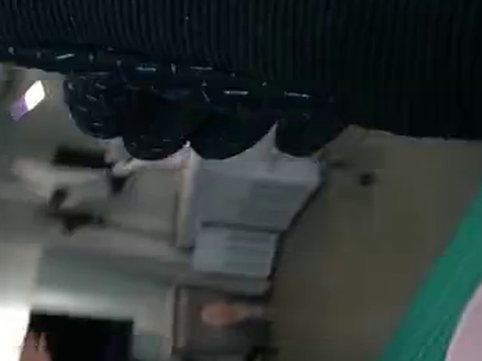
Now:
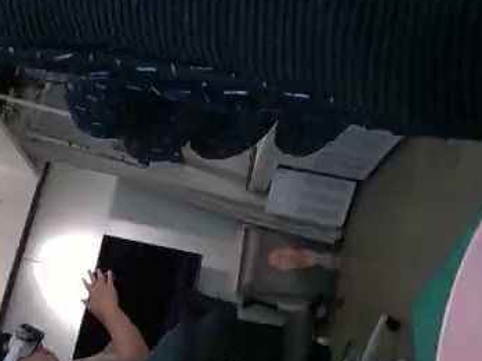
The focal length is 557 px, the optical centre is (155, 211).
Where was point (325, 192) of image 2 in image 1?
[249, 245]
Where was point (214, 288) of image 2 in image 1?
[149, 354]
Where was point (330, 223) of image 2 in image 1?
[257, 275]
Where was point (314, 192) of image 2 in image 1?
[238, 247]
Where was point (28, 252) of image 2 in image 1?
out of view
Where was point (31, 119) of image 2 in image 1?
out of view
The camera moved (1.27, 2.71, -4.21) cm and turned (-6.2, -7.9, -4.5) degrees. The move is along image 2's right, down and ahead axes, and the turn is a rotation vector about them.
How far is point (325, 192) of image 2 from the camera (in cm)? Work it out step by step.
In image 1: (249, 245)
Lens distortion: small
With the camera's turn undone = (249, 245) rotated by (6.2, 7.9, 4.5) degrees = (329, 195)
Shift in x = 329 - 325 = 4 px, too small to triangulate
Depth ≈ 382.8 cm
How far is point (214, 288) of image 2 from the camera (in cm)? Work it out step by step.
In image 1: (149, 354)
Lens distortion: small
With the camera's turn undone = (149, 354) rotated by (6.2, 7.9, 4.5) degrees = (217, 294)
Shift in y = 294 - 288 = 6 px, too small to triangulate
Depth ≈ 418.6 cm
